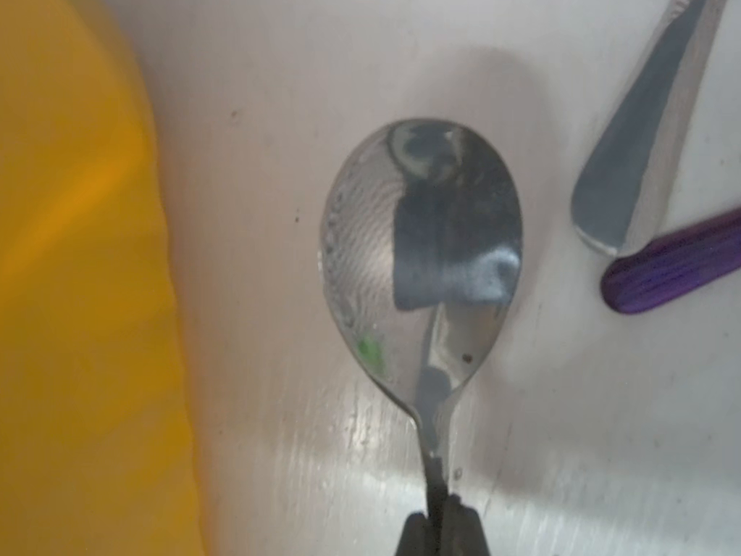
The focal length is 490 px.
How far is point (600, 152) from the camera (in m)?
0.095
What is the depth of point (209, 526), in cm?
12.3
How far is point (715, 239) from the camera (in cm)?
9.5
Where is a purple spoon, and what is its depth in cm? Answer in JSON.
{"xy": [705, 251], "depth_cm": 9.5}
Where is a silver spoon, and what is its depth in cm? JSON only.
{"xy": [420, 254], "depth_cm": 8.8}
